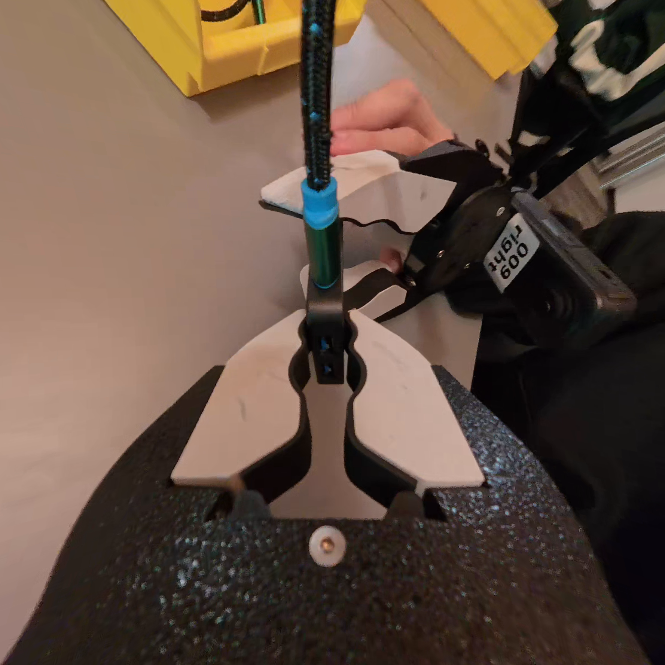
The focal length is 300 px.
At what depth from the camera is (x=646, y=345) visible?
28.3 centimetres

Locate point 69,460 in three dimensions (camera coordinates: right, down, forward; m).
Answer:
(-0.148, 0.073, 0.167)

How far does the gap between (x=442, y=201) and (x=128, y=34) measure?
0.942ft

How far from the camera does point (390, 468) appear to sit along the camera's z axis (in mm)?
64

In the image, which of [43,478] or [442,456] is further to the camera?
[43,478]

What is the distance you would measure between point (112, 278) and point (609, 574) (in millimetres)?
451

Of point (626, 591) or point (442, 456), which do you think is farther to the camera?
point (626, 591)

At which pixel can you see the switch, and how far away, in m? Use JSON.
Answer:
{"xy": [325, 345], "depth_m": 0.120}

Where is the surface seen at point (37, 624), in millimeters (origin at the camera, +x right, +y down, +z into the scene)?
(-43, 43, 43)

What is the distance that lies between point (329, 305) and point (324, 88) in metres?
0.059

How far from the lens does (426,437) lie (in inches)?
2.79

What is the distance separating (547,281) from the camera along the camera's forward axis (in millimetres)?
162

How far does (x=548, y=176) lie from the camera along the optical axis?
0.934 meters

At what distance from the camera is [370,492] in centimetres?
7.4

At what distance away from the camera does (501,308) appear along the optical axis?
344 mm

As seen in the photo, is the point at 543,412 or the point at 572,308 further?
the point at 543,412

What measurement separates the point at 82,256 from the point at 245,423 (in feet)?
0.643

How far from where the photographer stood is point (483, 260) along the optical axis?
0.217 meters
